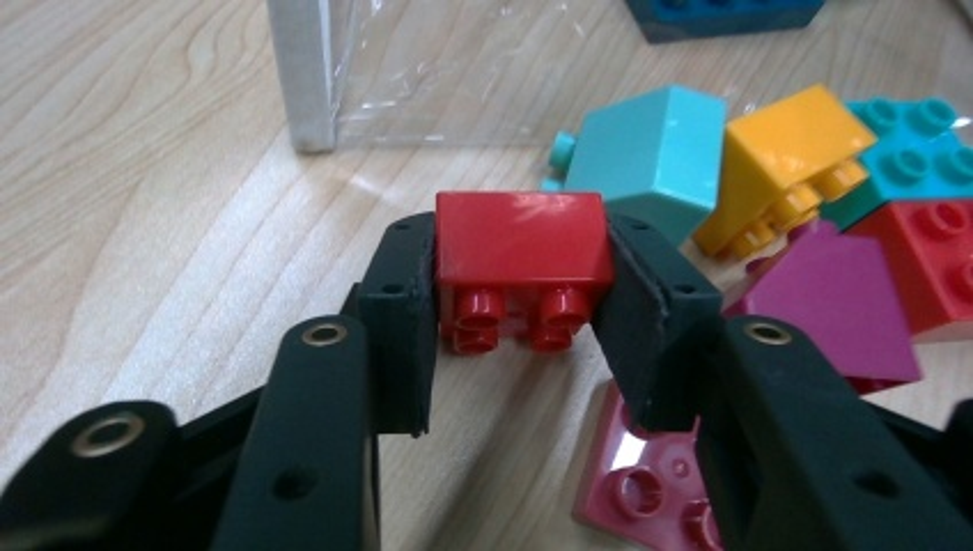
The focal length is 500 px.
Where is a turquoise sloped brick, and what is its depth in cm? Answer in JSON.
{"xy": [655, 157], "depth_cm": 10.3}
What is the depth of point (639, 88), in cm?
15.5
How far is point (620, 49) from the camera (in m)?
0.162
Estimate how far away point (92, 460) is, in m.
0.051
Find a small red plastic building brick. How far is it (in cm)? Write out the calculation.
Position in the image: (522, 267)
Edges: (437, 272), (613, 272)
Size in pixels = 613 − 437 = 176 px
True size ≈ 3.1 cm
Depth = focal length × true size / size in pixels = 500 × 3.1 / 176 = 8.8 cm
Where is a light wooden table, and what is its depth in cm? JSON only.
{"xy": [150, 173], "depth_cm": 12.5}
